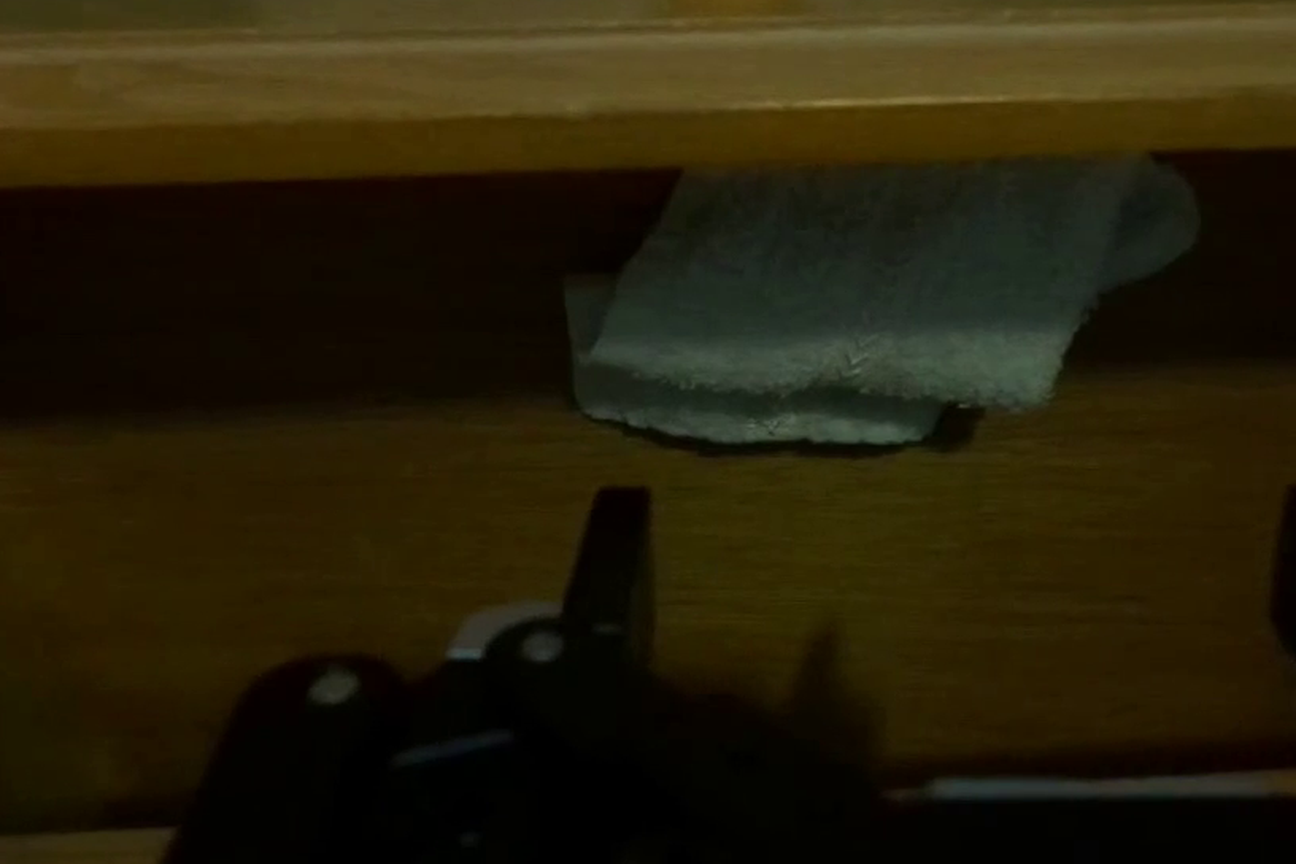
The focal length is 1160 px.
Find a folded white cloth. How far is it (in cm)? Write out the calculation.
Pixel: (856, 289)
Opposite edges: (567, 318), (1103, 296)
Apparent size = √((1103 - 567)² + (318 - 296)²) = 536 px
Actual size ≈ 15.0 cm
Distance from the camera = focal length × actual size / apparent size = 1160 × 15.0 / 536 = 32.5 cm
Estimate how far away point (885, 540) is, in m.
0.402
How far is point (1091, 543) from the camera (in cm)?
40.7
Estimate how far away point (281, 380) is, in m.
0.360
